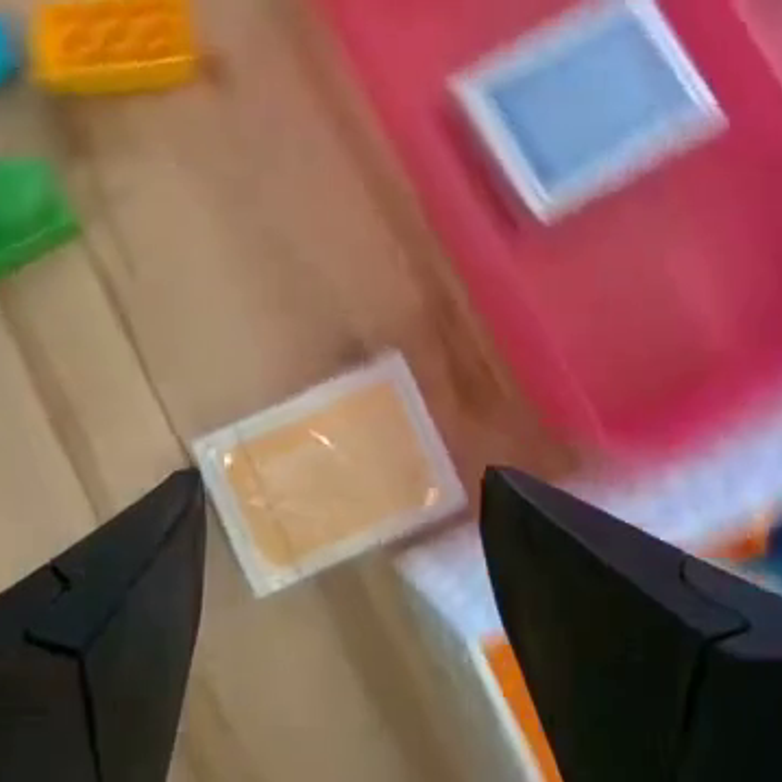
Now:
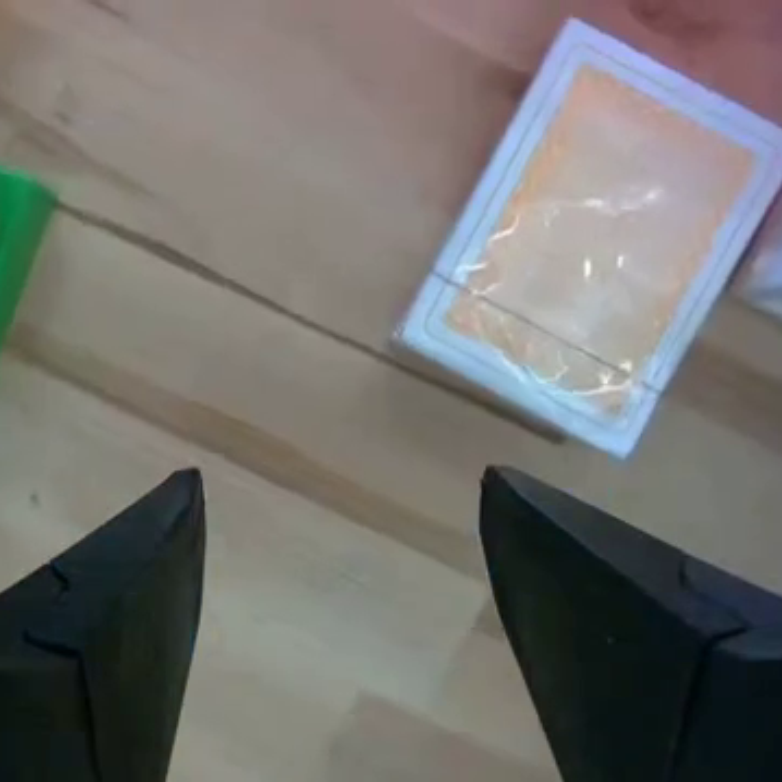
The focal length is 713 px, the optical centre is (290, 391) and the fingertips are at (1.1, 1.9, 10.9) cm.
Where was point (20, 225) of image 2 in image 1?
[46, 236]
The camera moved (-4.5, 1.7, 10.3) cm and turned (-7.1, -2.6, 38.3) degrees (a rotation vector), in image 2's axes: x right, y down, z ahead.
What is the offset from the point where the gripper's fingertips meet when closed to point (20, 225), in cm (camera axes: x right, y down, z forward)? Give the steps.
Same point in image 1: (46, 236)
Lens distortion: small
Without the rotation = (46, 236) rotated by (7.1, 2.6, -38.3) degrees = (3, 328)
Disparity in y = 328 - 225 = 103 px
Pixels from centre = 328 - 391 = -63 px
Depth = (focal length × move down - pixels from centre × move ahead) / disparity = (713 × 1.7 - (-63) × 10.3) / 103 = (1212.1 - (-648.9)) / 103 = 1861 / 103 = 18.1 cm
Right of the camera = (x - centre x) × depth / focal length = (20 - 290) × 18.1 / 713 = -6.9 cm
Down from the camera = (y - centre y) × depth / focal length = (225 - 391) × 18.1 / 713 = -4.2 cm
Offset = (right, down, depth) - fingertips = (-6.9, -4.2, 18.1) - (1.1, 1.9, 10.9) = (-8.0, -6.1, 7.2) cm
Is that point where the fingertips would close? no
